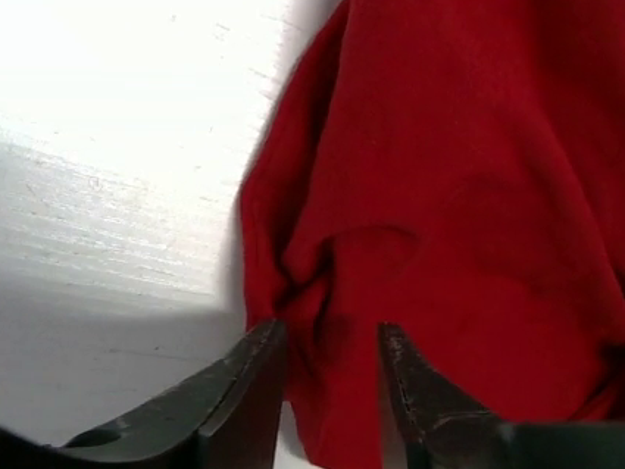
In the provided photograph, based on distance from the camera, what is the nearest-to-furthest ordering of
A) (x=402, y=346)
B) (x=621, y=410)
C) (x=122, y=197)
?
(x=402, y=346), (x=122, y=197), (x=621, y=410)

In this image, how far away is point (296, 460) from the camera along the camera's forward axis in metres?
0.18

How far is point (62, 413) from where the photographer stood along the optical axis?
147 mm

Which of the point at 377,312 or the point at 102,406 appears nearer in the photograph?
the point at 102,406

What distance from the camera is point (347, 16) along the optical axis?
150 millimetres

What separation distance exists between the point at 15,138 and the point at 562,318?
0.18 m

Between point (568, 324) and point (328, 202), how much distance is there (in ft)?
0.39

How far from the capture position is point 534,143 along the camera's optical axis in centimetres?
16.0

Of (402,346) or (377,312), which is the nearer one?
(402,346)

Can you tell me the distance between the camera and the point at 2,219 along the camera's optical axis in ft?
0.44

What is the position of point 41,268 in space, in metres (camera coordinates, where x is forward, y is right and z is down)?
(0.140, -0.064, 0.008)

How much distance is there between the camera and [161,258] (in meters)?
0.15

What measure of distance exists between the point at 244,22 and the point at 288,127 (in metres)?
0.03

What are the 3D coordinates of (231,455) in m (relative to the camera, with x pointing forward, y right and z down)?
(0.082, -0.012, 0.032)

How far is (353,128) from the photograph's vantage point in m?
0.15

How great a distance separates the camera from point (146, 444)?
7.1cm

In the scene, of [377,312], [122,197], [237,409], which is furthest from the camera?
[377,312]

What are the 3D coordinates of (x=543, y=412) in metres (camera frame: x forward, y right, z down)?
(0.220, 0.092, 0.071)

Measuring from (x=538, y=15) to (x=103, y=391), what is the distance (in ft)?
0.51

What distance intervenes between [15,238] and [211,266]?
0.05 metres

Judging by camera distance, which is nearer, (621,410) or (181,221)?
(181,221)

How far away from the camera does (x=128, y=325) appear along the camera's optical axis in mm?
151
